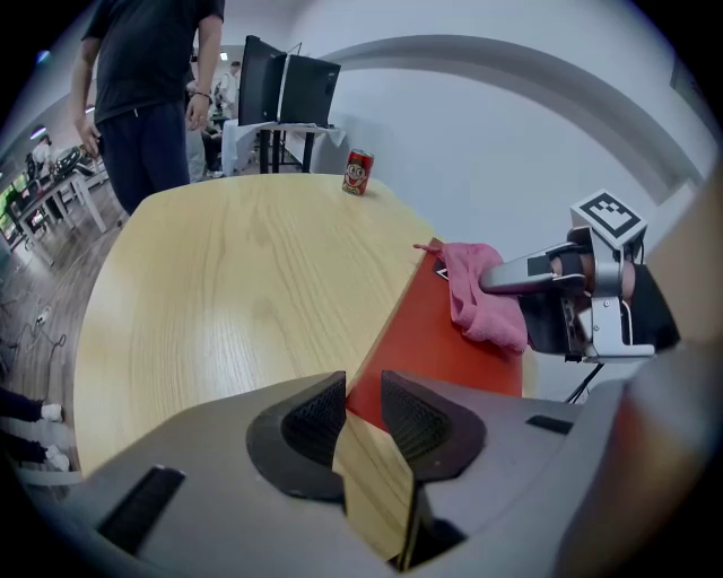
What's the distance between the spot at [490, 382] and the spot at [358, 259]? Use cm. 20.1
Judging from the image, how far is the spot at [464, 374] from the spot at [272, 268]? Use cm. 21.6
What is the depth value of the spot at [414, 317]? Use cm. 14.7
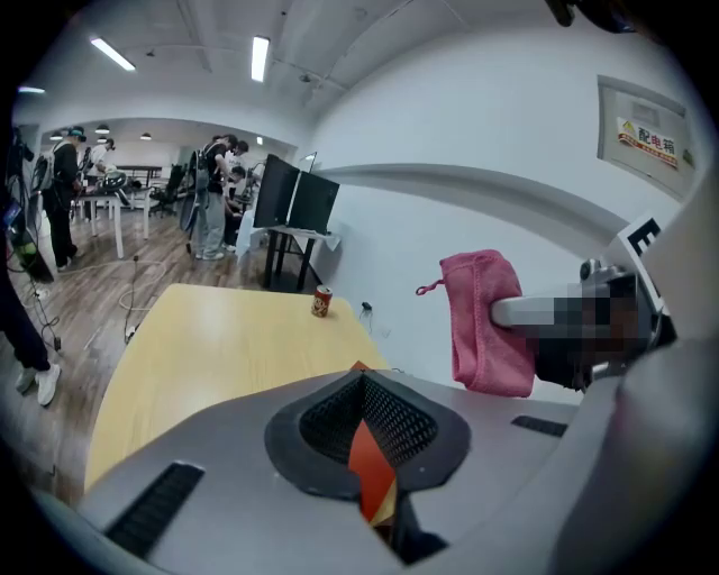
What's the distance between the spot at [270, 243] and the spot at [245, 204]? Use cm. 161.1
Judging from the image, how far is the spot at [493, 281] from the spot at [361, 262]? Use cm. 140.7
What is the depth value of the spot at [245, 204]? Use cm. 238.4
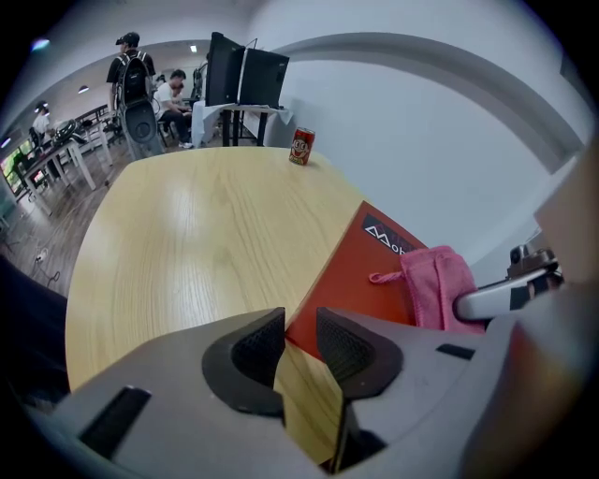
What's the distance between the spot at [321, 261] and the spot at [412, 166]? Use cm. 83.4
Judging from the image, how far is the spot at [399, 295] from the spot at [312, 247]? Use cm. 12.7
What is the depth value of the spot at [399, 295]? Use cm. 14.2
